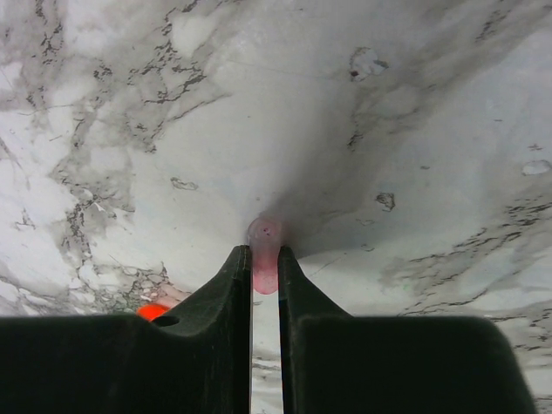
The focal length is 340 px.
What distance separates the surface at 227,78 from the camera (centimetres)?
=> ~10.2 centimeters
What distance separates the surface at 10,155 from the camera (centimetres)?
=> ~16.7 centimeters
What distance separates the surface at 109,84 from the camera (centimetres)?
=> ~11.8 centimeters
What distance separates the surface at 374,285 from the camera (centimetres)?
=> ~14.6 centimeters
